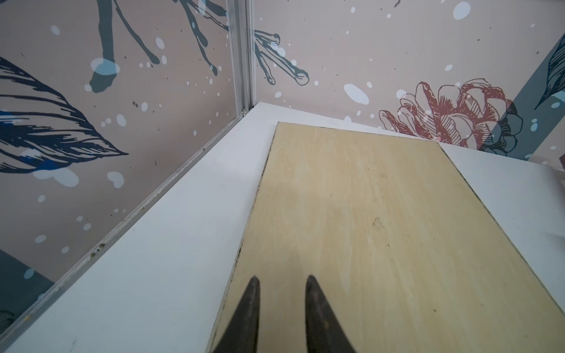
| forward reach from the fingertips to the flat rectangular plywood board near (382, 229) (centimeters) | 11.4 |
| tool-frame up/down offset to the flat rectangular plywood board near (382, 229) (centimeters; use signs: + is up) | -7.0 |
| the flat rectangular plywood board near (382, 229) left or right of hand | right |
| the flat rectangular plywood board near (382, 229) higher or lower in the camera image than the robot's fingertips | higher |
